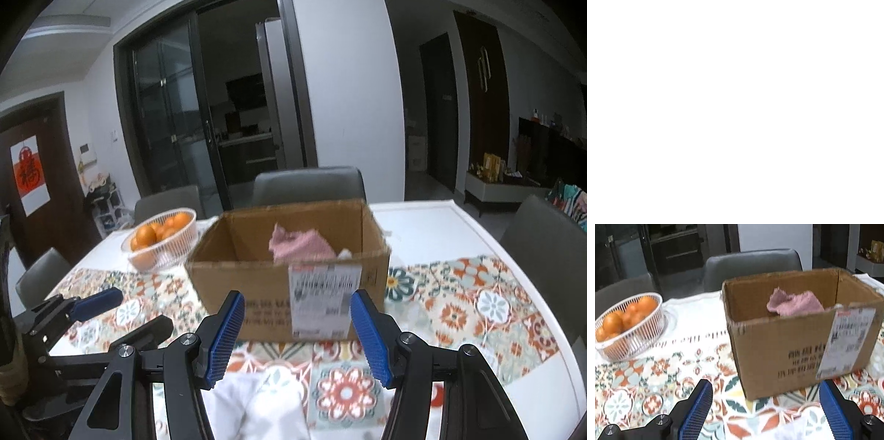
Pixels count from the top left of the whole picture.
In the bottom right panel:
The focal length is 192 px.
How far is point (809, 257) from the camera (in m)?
1.461
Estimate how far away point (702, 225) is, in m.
1.354
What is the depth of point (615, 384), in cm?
32.2
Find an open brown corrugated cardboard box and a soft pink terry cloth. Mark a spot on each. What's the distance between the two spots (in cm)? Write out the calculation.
Open brown corrugated cardboard box: at (799, 351), depth ≈ 24.7 cm
Soft pink terry cloth: at (793, 304), depth ≈ 34.1 cm
Offset across the image ≈ 7.7 cm
Depth offset = 34.1 − 24.7 = 9.4 cm
Straight-line distance = √(offset across the image² + depth offset²) = √(7.7² + 9.4²) = 12.2 cm
